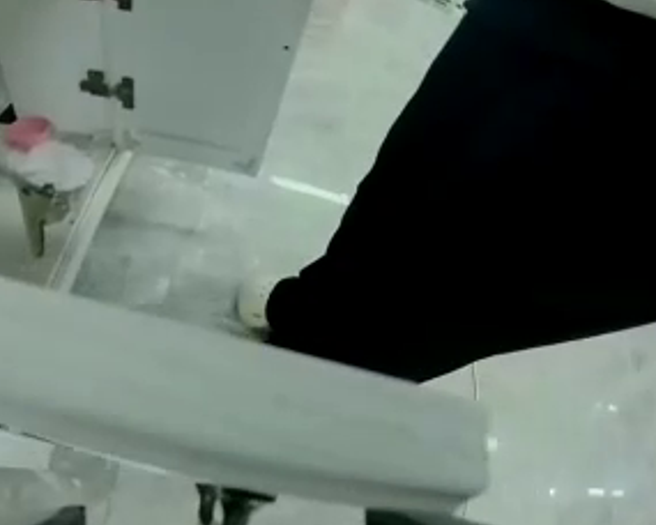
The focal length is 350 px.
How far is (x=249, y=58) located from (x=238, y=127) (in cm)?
13.2

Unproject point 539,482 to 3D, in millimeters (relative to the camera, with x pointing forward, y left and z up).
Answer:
(900, -689, -620)

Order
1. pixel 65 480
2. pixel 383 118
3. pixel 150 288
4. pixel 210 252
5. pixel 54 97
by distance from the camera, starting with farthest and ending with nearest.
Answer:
pixel 383 118 > pixel 210 252 > pixel 150 288 > pixel 54 97 > pixel 65 480

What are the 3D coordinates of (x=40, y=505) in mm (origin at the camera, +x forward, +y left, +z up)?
(376, 496, -420)

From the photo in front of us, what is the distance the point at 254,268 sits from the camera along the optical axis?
34.44 inches

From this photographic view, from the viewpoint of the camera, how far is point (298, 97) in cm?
149.3

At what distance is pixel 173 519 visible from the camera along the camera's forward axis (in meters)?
0.478

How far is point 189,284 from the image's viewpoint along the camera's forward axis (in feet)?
2.516

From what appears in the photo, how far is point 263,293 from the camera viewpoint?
31.88 inches

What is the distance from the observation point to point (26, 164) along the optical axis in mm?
481

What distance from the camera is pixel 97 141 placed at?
1.959 feet

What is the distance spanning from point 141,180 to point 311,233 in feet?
1.658

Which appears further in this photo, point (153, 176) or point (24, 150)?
point (153, 176)

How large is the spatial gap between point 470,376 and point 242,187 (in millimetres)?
862

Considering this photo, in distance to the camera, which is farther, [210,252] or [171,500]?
[210,252]

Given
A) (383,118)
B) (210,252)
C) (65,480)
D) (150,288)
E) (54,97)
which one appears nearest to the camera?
(65,480)

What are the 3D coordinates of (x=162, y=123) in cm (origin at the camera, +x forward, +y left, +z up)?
(59.1, 28.9, 27.0)

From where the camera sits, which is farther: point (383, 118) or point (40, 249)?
point (383, 118)

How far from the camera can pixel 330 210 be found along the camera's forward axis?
1.130 metres

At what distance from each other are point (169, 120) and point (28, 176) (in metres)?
0.273

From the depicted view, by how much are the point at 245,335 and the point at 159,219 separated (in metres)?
0.379

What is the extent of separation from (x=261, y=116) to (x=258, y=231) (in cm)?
40.2

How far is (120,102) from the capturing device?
0.545 m
